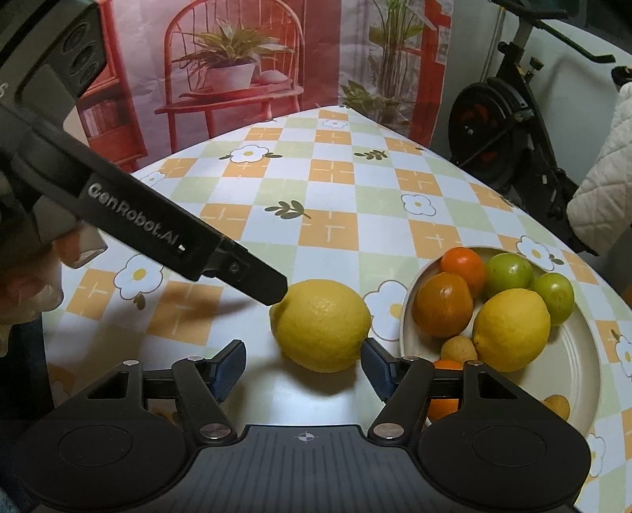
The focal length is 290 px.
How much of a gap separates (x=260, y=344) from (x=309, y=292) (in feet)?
0.210

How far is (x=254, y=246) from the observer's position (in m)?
0.269

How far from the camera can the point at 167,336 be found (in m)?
0.209

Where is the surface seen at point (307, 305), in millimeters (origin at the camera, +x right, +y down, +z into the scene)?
(2, 16, 163)

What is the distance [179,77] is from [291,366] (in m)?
0.878

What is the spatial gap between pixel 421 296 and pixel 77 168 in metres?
0.198

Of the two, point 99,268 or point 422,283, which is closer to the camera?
point 422,283

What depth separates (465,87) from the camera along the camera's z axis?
1041mm

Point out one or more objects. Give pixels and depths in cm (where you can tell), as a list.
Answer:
- fruit plate (569, 355)
- loose lemon (322, 324): 15.7 cm

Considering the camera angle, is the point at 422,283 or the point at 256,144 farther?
the point at 256,144

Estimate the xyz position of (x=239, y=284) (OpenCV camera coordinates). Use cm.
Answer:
(-3.0, 0.4, 13.5)

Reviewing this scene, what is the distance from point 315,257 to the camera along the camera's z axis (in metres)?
0.258

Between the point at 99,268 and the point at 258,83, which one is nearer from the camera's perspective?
the point at 99,268

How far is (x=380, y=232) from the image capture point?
279mm

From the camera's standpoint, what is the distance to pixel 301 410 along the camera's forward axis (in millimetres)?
175

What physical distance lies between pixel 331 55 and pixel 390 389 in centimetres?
94.0

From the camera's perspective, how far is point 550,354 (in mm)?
177

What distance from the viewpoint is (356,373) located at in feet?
0.624
